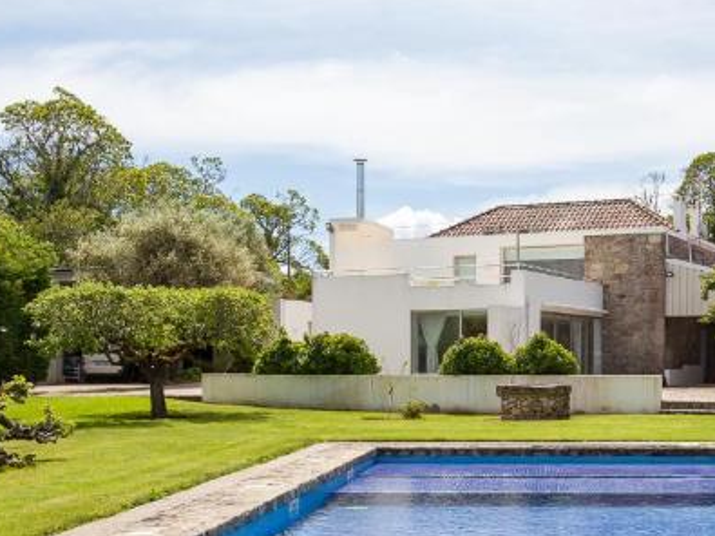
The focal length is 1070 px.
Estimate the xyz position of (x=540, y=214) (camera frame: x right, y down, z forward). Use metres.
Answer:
(7.07, -2.05, 40.85)

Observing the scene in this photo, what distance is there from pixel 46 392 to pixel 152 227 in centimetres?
881

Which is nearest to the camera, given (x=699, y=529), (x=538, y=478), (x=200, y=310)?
(x=699, y=529)

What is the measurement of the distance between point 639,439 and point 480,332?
12.2 meters

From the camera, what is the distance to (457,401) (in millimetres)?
25172

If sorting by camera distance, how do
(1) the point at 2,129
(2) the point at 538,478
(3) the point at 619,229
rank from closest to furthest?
(2) the point at 538,478
(3) the point at 619,229
(1) the point at 2,129

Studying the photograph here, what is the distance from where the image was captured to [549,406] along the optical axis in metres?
22.6

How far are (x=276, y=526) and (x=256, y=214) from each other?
55.2 meters

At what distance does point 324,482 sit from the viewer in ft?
46.1

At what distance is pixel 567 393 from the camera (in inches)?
899

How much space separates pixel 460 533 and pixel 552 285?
72.1 feet

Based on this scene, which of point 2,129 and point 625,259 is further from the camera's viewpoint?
point 2,129

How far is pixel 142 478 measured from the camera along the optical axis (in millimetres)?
13295

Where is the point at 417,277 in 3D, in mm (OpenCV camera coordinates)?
(1834, 322, 32048)

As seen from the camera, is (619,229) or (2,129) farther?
(2,129)

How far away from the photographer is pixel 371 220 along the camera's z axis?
138 feet

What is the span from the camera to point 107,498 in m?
11.4

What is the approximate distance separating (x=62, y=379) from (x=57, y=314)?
79.3ft

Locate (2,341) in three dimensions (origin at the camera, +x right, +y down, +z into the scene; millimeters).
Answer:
(-7866, 1743, 25589)

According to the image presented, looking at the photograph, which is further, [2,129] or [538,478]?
[2,129]

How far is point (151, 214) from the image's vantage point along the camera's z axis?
44.1 m

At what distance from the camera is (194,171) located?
60.8 meters

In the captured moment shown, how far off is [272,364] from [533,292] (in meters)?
8.07
